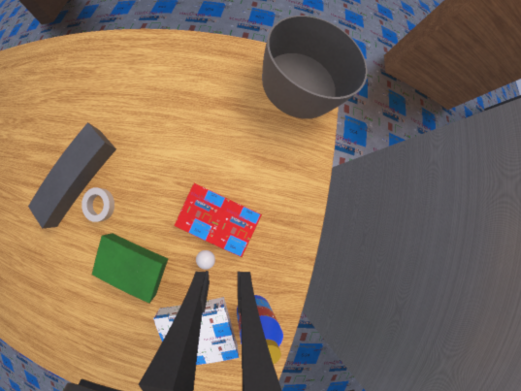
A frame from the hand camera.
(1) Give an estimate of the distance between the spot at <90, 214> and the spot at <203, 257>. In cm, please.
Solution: 18.6
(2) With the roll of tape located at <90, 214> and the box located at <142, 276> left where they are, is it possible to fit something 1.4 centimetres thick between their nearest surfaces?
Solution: Yes.
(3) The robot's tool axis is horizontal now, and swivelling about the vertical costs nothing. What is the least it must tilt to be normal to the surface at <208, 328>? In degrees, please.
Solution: 90
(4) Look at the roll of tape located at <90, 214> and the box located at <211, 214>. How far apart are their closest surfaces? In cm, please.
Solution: 10.4
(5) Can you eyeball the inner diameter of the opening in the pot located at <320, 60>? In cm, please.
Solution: 14.2
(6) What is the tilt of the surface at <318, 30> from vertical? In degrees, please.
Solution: 3
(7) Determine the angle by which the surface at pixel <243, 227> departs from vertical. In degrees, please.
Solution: 90
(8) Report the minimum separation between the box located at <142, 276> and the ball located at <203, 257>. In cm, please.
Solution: 4.3
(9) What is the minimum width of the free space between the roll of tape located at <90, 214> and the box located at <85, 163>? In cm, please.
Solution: 1.7
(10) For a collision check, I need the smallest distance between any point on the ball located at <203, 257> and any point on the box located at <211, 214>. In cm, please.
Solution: 1.1
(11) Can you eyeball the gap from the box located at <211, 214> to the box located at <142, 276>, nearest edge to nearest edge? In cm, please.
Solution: 5.1
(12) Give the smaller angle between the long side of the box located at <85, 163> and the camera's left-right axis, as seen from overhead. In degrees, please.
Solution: 46
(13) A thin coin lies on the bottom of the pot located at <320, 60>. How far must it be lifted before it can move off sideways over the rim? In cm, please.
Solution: 9.0
